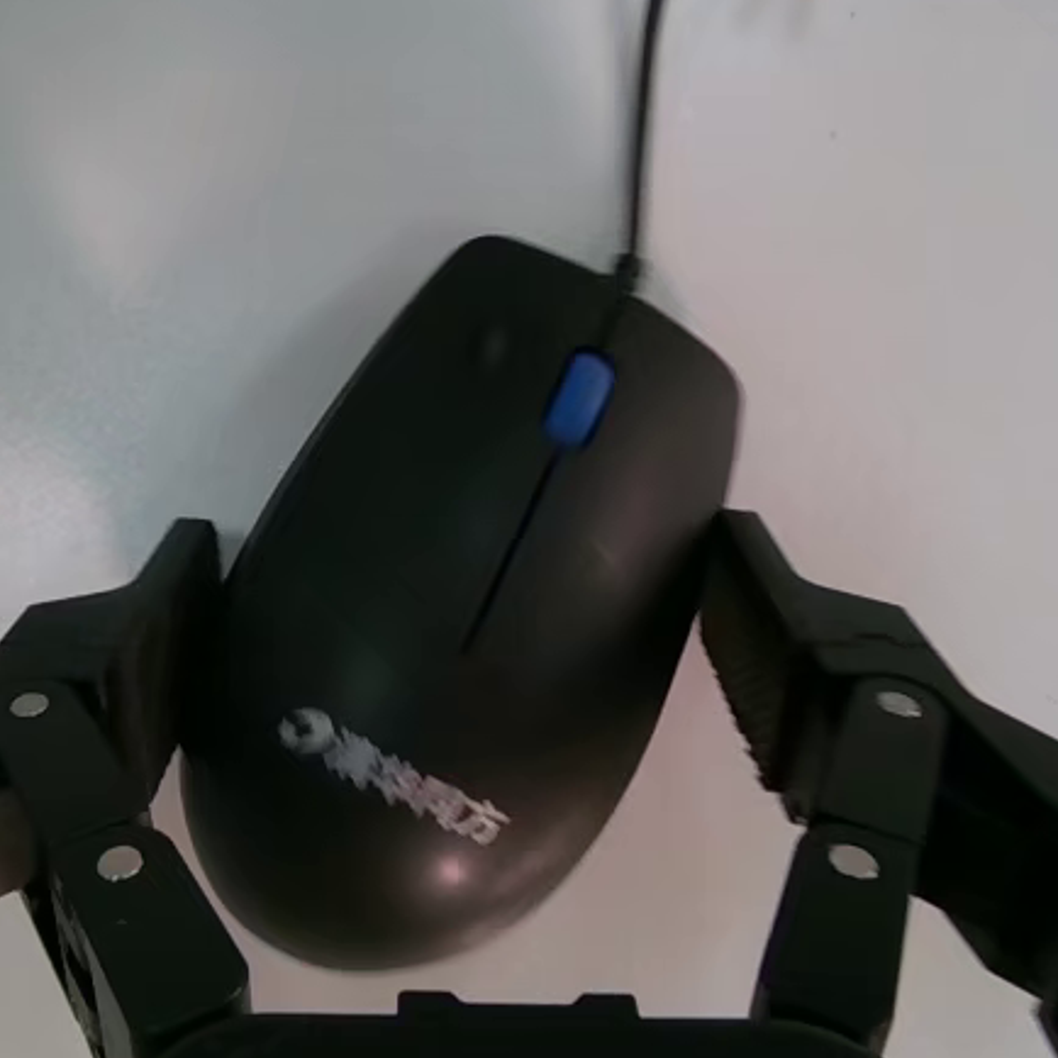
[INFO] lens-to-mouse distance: 5.1 inches
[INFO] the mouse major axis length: 3.8 inches
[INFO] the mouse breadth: 2.3 inches
